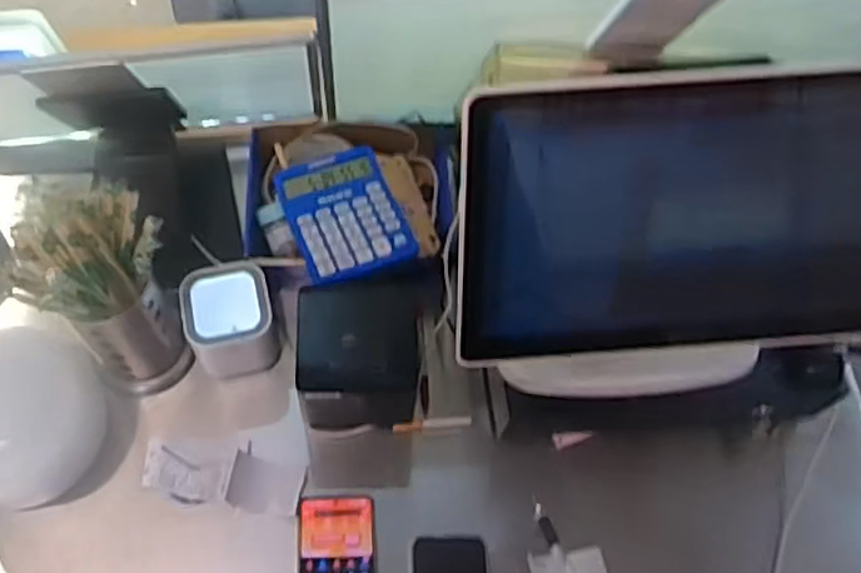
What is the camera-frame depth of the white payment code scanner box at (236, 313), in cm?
84.0
